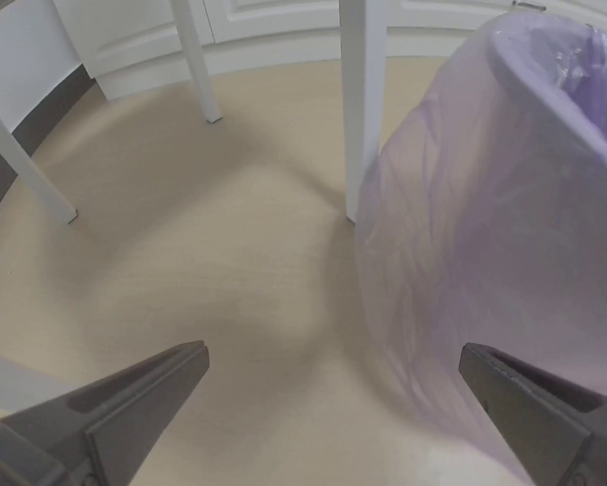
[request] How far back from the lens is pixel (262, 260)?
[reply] Roughly 32.4 centimetres
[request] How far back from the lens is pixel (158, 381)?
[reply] Roughly 7.2 centimetres
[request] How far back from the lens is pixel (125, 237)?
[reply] Roughly 37.5 centimetres
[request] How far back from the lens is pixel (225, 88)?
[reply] Roughly 58.7 centimetres
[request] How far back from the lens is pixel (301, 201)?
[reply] Roughly 36.5 centimetres
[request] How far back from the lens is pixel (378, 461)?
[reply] Roughly 20.1 centimetres
